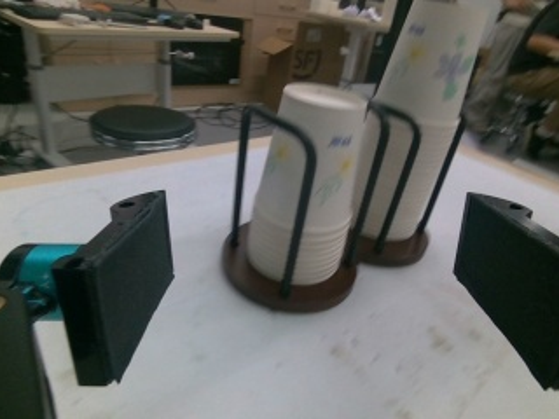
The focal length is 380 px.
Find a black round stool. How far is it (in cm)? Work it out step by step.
Pixel: (142, 128)
Endpoints: (91, 129), (194, 129)
Span in the image = 194 - 91 = 103 px
Physical span ≈ 28.8 cm
Depth = focal length · physical span / span in the image = 380 · 28.8 / 103 = 106.3 cm
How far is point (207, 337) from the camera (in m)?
0.234
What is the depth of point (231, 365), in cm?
21.9
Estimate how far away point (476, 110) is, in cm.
308.3
